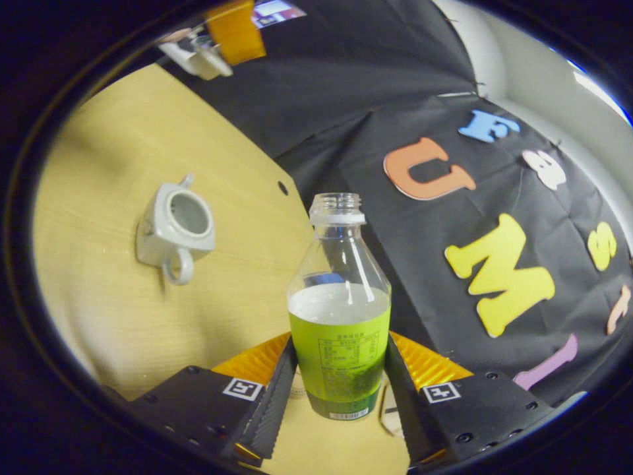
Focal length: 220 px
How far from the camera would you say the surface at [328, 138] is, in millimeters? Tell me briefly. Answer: The surface at [328, 138] sits 966 millimeters from the camera.
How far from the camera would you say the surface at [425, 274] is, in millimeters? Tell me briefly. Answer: The surface at [425, 274] sits 536 millimeters from the camera.
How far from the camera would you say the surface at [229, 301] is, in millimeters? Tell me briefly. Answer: The surface at [229, 301] sits 231 millimeters from the camera.
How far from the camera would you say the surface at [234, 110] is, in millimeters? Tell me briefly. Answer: The surface at [234, 110] sits 702 millimeters from the camera.
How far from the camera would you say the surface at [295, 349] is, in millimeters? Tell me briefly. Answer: The surface at [295, 349] sits 108 millimeters from the camera.
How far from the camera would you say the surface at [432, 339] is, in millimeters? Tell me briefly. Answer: The surface at [432, 339] sits 445 millimeters from the camera.
